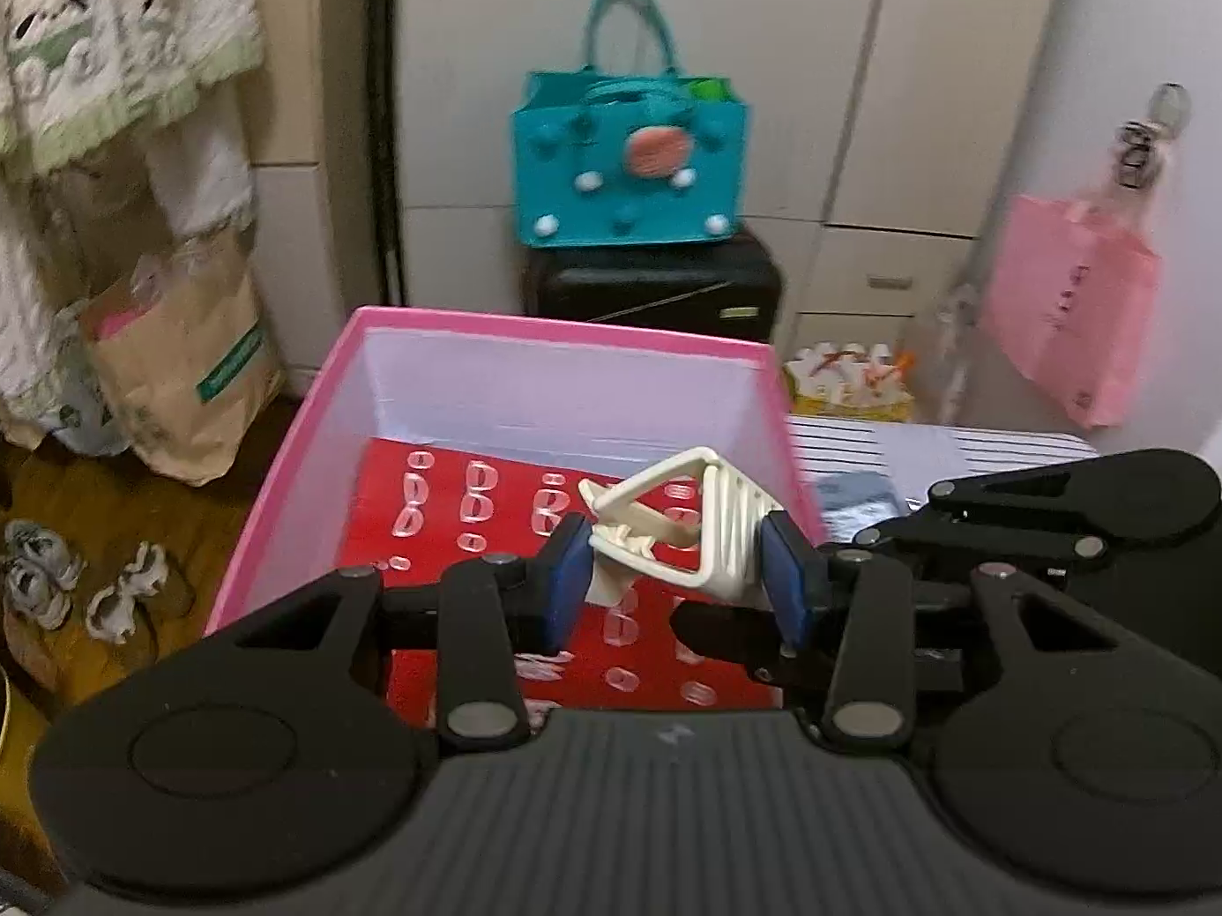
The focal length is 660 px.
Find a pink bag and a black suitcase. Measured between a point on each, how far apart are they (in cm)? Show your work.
Pink bag: at (1072, 317), depth ≈ 83.6 cm
Black suitcase: at (662, 286), depth ≈ 85.9 cm
Gap in the image plane ≈ 60.1 cm
Depth gap = 85.9 - 83.6 = 2.3 cm
Straight-line distance = √(gap in the image plane² + depth gap²) = √(60.1² + 2.3²) = 60.1 cm
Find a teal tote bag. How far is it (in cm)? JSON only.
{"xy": [630, 162], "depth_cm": 76.7}
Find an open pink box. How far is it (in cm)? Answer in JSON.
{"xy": [521, 379], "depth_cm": 32.7}
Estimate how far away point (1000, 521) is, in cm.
16.0
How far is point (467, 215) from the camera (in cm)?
97.3
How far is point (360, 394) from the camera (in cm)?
30.6
